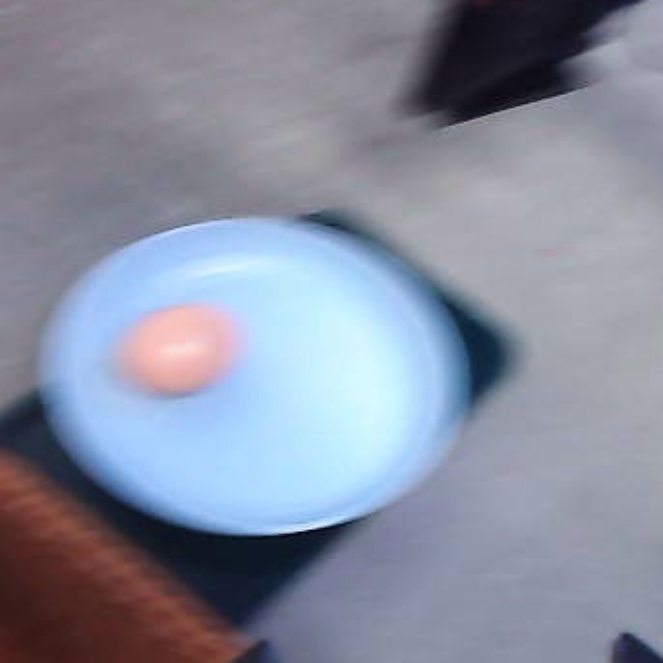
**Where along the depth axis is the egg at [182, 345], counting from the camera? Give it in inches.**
18.6 in

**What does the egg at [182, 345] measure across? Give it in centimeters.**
6.4 cm

